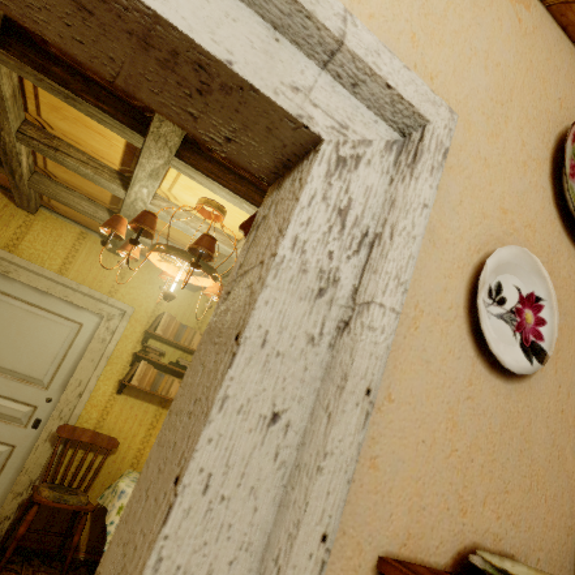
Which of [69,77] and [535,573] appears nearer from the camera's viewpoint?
[535,573]

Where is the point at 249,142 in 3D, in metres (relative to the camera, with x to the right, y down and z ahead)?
(-0.07, -0.26, 0.78)

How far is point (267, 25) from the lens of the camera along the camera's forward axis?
67cm

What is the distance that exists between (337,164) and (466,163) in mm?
342

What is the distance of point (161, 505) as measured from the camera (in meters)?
0.54

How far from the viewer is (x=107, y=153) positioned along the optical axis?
112 inches

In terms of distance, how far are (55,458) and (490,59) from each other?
4.59m

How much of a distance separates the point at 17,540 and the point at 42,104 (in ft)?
10.6

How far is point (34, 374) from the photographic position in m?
4.17

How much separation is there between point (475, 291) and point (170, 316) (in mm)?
4040

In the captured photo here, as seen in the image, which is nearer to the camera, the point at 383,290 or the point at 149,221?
the point at 383,290

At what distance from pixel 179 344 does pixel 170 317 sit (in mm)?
305

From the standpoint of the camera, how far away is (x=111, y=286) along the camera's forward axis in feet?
14.9

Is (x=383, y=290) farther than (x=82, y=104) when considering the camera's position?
No

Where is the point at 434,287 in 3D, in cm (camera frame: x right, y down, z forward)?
(28, 0, 77)

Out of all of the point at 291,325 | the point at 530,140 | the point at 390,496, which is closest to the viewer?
the point at 291,325

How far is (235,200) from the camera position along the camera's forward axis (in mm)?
2519

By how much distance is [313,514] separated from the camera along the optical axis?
53cm

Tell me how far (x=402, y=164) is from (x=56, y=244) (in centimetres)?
441

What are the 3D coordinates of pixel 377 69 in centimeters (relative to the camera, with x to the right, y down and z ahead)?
(15, -36, 70)

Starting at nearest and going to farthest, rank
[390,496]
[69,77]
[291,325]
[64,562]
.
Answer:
[291,325] < [390,496] < [69,77] < [64,562]

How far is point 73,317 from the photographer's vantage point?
4391mm

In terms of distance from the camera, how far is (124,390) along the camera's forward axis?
4.44 meters
